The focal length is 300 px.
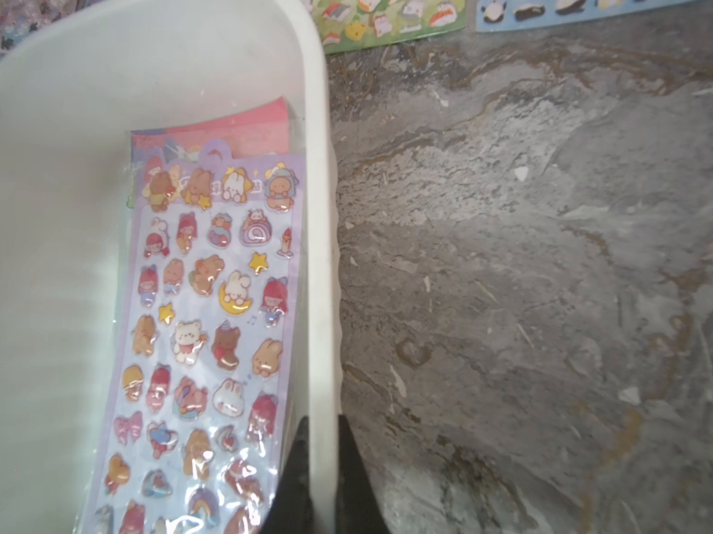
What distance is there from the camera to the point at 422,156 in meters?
0.15

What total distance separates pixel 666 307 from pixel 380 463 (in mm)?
123

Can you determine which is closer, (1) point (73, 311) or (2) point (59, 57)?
(2) point (59, 57)

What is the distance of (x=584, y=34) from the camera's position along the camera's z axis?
0.460 ft

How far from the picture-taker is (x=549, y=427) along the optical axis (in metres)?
0.12

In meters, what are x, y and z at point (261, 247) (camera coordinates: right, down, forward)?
(-0.044, -0.008, 0.131)

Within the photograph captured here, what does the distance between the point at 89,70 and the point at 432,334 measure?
0.19m

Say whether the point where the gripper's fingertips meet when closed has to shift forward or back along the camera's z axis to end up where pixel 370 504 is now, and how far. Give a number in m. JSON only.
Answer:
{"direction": "back", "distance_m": 0.033}

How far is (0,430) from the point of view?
11.4cm

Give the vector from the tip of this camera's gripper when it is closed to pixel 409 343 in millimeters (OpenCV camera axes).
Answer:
(33, -17, 43)

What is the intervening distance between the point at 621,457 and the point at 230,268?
16.5 cm

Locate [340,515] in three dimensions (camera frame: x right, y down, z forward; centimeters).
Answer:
(-0.4, 4.8, 6.2)

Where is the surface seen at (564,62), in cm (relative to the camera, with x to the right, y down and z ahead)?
(9.0, -8.4, 14.0)

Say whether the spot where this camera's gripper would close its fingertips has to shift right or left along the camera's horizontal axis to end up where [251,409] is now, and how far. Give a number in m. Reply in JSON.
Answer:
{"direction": "left", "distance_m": 0.035}

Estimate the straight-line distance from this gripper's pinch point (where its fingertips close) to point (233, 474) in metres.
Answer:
0.06

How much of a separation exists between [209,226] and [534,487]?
16.7 centimetres

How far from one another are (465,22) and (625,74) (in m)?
0.07

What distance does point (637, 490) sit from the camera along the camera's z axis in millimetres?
117

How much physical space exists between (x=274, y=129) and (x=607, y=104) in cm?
14.3

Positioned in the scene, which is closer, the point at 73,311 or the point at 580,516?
the point at 580,516

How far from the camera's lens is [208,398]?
4.94 inches

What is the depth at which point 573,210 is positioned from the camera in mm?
133

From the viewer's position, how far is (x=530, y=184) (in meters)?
0.14

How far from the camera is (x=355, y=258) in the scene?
14.8 centimetres
